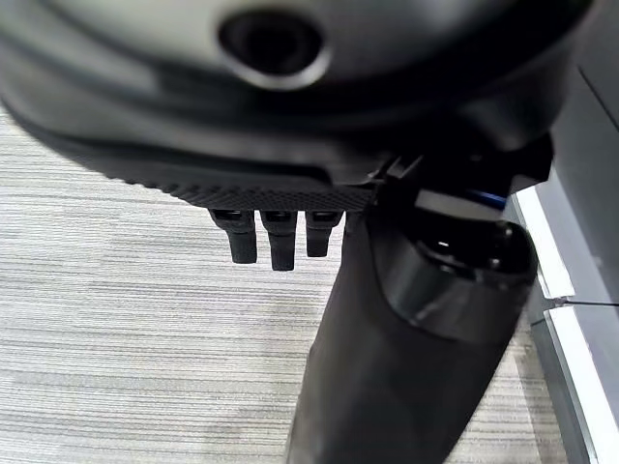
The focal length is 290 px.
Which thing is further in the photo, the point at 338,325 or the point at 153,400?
the point at 153,400

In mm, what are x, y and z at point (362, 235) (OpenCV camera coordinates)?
(8, -2, 63)

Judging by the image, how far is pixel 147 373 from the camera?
1.714ft

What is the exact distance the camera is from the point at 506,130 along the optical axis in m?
0.057

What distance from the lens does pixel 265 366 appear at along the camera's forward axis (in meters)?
0.529

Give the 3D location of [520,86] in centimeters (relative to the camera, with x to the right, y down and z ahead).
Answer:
(3.4, -2.7, 5.0)

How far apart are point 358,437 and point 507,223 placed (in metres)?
0.058

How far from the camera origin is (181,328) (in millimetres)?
554

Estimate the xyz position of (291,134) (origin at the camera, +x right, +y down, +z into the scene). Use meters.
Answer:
(-0.006, -0.019, 0.052)

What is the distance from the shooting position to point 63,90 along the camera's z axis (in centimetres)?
4.5

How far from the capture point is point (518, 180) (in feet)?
0.198

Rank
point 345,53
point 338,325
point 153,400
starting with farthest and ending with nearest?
point 153,400, point 338,325, point 345,53

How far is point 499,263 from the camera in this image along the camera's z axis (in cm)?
5.3

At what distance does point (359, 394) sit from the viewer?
64 mm

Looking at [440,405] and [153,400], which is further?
[153,400]

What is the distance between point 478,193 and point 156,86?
5.9 centimetres

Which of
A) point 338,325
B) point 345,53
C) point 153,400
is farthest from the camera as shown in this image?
point 153,400

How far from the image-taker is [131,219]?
0.633m

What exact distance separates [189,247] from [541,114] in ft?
2.037

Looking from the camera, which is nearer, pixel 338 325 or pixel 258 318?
pixel 338 325

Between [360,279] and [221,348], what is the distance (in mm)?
551

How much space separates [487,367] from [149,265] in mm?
666

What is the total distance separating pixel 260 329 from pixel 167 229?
29.5 centimetres
